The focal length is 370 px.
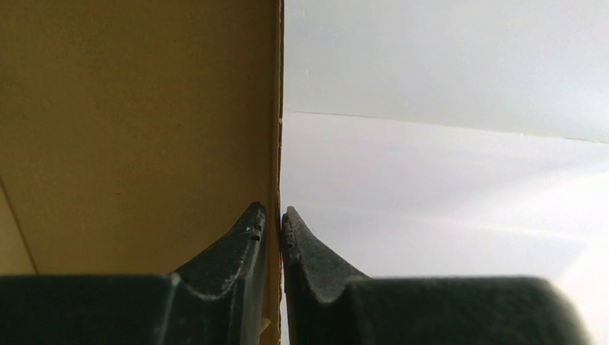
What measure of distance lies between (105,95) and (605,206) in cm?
103.8

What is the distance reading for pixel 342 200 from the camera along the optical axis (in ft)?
2.815

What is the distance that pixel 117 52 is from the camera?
0.388 ft

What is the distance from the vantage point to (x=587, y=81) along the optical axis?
736mm

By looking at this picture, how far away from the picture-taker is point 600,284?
31.45 inches

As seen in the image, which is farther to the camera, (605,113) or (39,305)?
(605,113)

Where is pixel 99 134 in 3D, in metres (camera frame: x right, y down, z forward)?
(-0.074, -0.014, 0.128)

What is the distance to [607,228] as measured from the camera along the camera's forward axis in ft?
2.753

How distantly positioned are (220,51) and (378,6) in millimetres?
539

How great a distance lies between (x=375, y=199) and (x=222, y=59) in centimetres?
76.7

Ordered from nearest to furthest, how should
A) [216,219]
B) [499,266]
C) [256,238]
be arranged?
[256,238], [216,219], [499,266]

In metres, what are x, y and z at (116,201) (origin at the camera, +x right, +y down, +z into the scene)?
(-0.073, 0.011, 0.138)

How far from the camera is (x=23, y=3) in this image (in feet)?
0.358

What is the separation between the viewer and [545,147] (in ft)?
2.976

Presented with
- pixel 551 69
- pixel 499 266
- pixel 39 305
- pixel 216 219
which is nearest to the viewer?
pixel 39 305

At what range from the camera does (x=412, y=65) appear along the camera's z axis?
2.390 ft

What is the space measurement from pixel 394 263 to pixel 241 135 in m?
0.741

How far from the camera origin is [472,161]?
2.940 feet

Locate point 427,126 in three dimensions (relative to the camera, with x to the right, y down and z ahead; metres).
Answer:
(0.297, -0.113, 0.929)

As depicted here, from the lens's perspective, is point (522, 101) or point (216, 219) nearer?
point (216, 219)

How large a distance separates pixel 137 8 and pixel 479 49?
0.686 metres

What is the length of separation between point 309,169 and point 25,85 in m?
0.773
